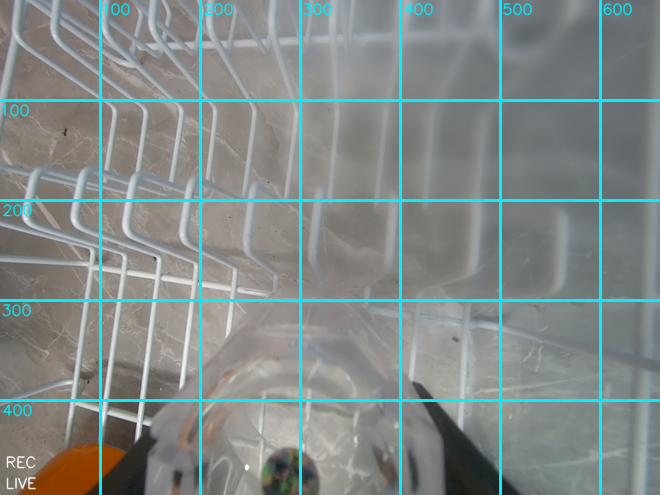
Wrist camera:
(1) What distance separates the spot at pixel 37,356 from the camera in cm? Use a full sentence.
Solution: Seen from the camera, the spot at pixel 37,356 lies at a depth of 19.3cm.
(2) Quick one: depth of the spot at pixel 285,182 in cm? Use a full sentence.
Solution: The spot at pixel 285,182 sits 18.6cm from the camera.
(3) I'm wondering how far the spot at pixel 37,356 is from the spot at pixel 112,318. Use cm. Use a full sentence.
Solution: distance from the spot at pixel 112,318 to the spot at pixel 37,356 is roughly 7.1cm
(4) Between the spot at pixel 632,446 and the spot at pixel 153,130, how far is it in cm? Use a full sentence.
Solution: The actual distance between the spot at pixel 153,130 and the spot at pixel 632,446 is close to 34.2cm.
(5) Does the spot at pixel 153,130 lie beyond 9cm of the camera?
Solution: yep
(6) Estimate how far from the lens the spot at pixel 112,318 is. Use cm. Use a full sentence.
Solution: Measured from the camera, the spot at pixel 112,318 is 19.0cm away.
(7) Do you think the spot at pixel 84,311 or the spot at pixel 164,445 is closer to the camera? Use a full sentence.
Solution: Comparing how far the spot at pixel 84,311 and the spot at pixel 164,445 are from the camera, the nearer is the spot at pixel 164,445.
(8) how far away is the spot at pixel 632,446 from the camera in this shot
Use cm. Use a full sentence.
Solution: The spot at pixel 632,446 is at a depth of 16.4cm.
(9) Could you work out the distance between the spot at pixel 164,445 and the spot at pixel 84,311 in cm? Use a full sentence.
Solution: The distance of the spot at pixel 164,445 from the spot at pixel 84,311 is about 16.9cm.
